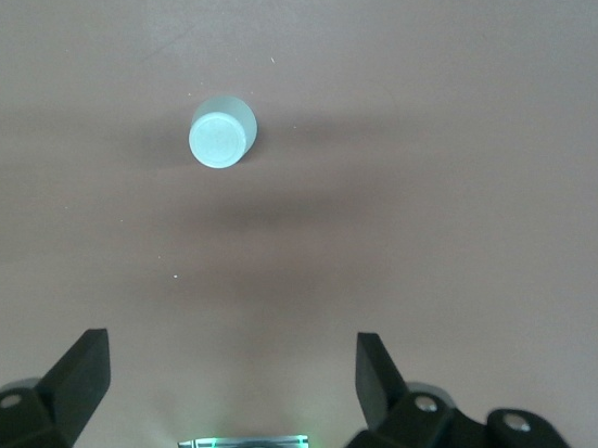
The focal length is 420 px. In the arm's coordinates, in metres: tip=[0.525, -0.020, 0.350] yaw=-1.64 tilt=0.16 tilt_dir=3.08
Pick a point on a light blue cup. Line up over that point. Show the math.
Light blue cup: pixel (224, 123)
Where the gripper would land: (251, 158)
Offset right in the picture ≈ -0.024 m
Offset up in the picture ≈ 0.052 m
Picture right, in the arm's axes = (cos(yaw), sin(yaw)) = (cos(-1.64), sin(-1.64)) = (-0.069, -0.998)
Picture up, in the arm's axes = (-sin(yaw), cos(yaw)) = (0.998, -0.069)
Move = offset right × picture right + offset up × picture up = -0.024 × (-0.069, -0.998) + 0.052 × (0.998, -0.069) = (0.054, 0.020) m
Target = tip + move = (0.525, -0.020) + (0.054, 0.020) = (0.579, 0.000) m
Distance to move = √(0.054² + 0.020²) = 0.058 m
Lined up to begin with (within 0.02 m)? 0.058 ≥ 0.02, so no
